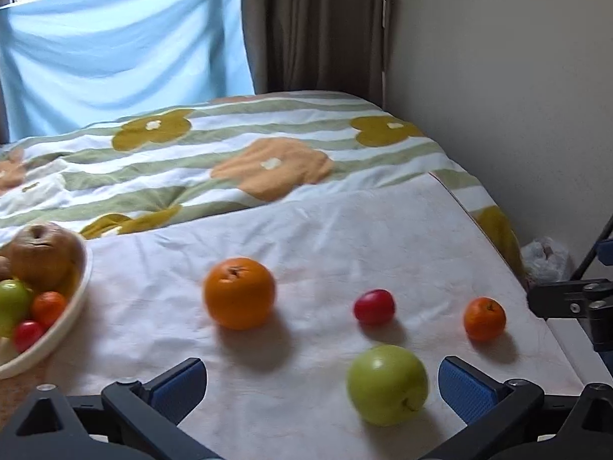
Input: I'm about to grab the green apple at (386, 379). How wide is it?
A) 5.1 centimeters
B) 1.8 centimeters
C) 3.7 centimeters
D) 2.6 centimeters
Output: A)
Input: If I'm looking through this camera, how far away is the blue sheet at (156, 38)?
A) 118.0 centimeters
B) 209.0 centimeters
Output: A)
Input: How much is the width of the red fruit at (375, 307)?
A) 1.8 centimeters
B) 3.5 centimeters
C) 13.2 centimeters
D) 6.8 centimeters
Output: B)
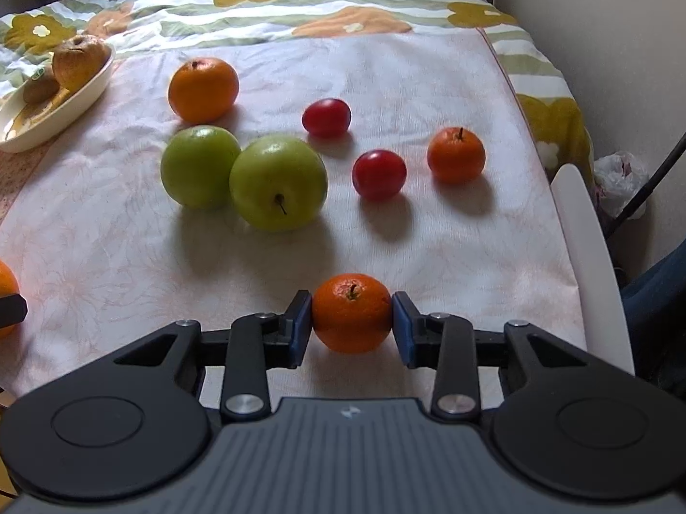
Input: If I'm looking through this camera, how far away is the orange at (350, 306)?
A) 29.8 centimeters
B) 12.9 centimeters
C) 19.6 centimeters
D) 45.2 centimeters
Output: B)
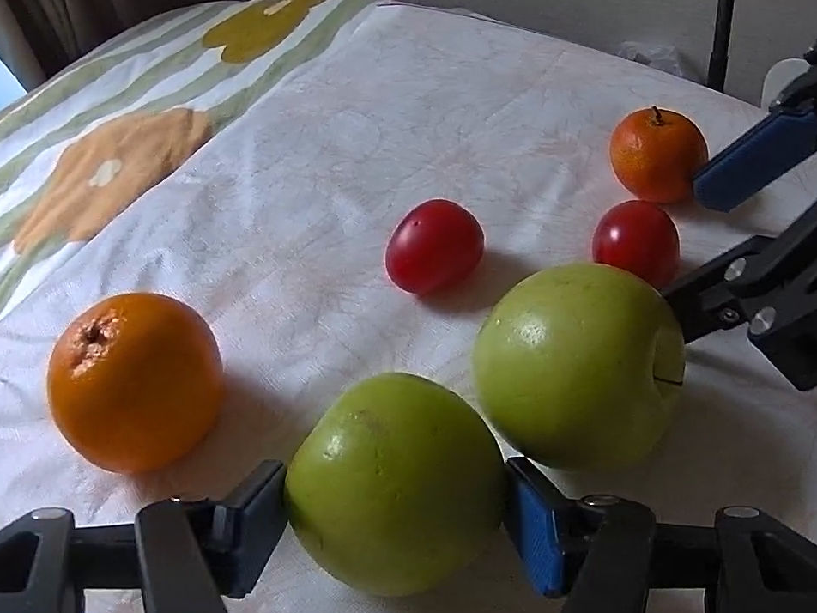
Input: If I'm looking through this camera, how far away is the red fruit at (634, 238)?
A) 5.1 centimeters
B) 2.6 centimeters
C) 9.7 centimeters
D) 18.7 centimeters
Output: D)
